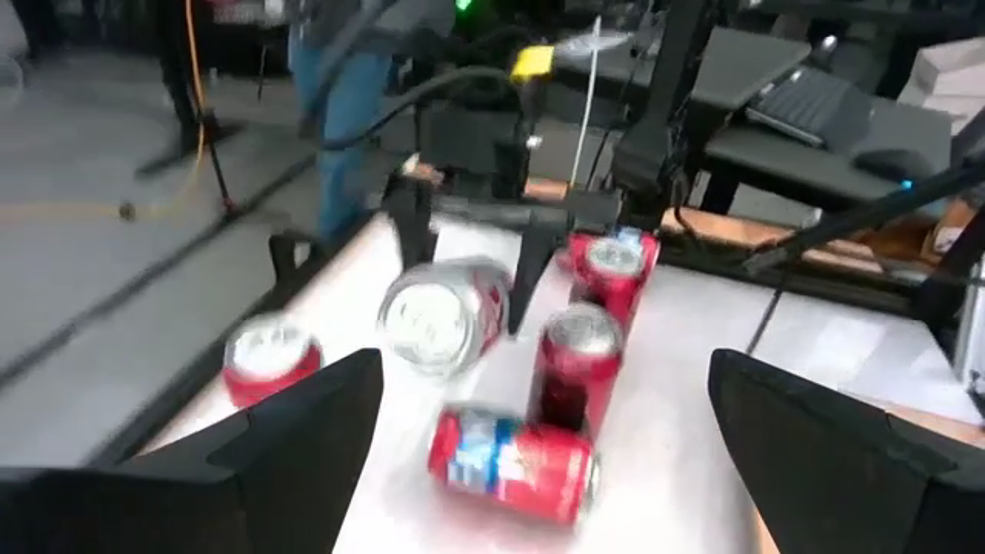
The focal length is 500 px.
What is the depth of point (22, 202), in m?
2.140
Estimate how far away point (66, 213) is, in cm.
209.9
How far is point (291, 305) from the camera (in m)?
0.545
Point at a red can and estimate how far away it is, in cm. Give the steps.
Location: (504, 460)
Edge pixels: (433, 441), (596, 486)
Size in the image = sqrt((596 - 433)^2 + (486 - 441)^2) = 169 px
Physical size: about 12.0 cm
Distance from the camera = focal length * physical size / size in the image = 500 * 12.0 / 169 = 35.5 cm
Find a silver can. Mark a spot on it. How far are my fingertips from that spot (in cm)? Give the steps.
Where the fingertips would meet: pixel (542, 368), depth: about 11.0 cm
Silver can: pixel (447, 300), depth: about 26.3 cm
Forward = object depth - fingertip depth = 26.3 - 11.0 = 15.3 cm
Right of the fingertips: about -3.6 cm
Down from the fingertips: about -0.9 cm
Straight-line distance = sqrt(forward^2 + right^2 + down^2) = sqrt(15.3^2 + (-3.6)^2 + (-0.9)^2) = 15.7 cm
